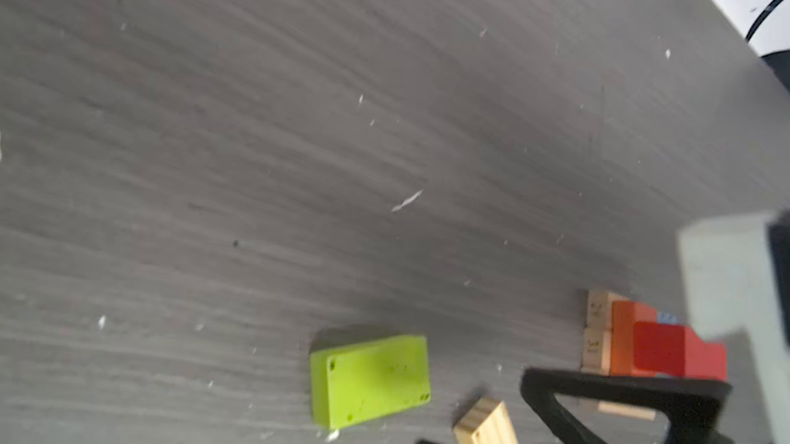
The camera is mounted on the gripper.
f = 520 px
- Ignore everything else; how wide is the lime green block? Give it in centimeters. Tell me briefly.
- I'd put it at 3.2cm.
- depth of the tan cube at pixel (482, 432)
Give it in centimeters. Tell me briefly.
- Roughly 27.3cm.
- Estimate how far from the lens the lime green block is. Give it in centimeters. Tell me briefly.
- Roughly 23.5cm from the viewpoint.
